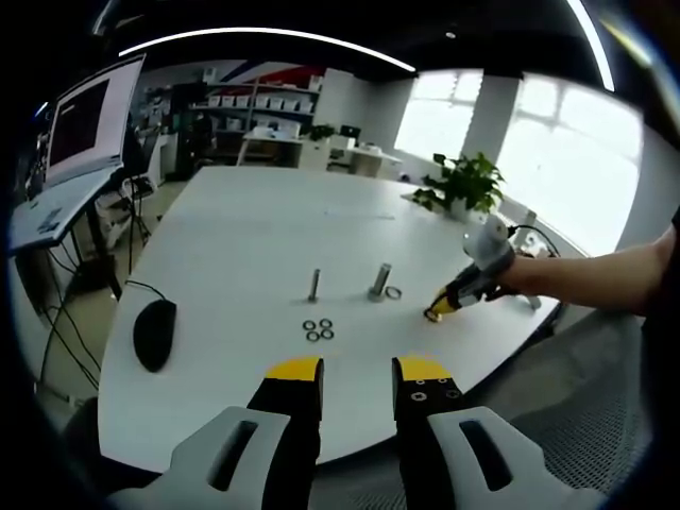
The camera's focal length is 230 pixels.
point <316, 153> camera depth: 2.90 m
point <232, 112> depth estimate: 3.90 m
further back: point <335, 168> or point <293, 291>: Point <335, 168>
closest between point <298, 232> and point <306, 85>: Point <298, 232>
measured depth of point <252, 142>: 4.14 m
